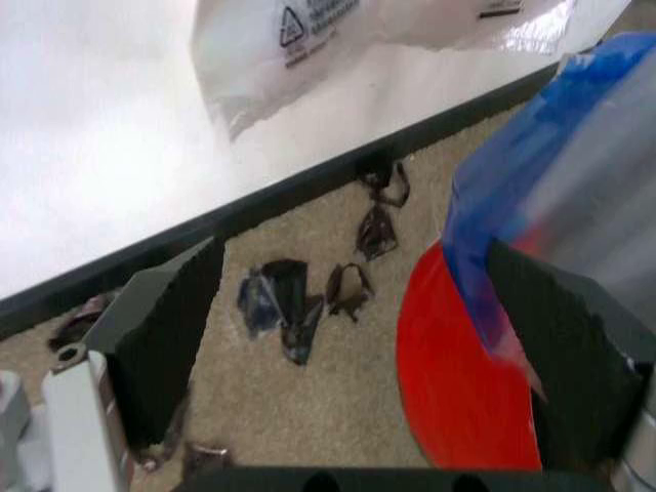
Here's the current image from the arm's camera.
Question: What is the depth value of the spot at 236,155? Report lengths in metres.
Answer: 0.329

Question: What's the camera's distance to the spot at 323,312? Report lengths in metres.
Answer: 0.416

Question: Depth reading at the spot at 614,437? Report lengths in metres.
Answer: 0.074

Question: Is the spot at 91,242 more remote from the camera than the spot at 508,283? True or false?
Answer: true

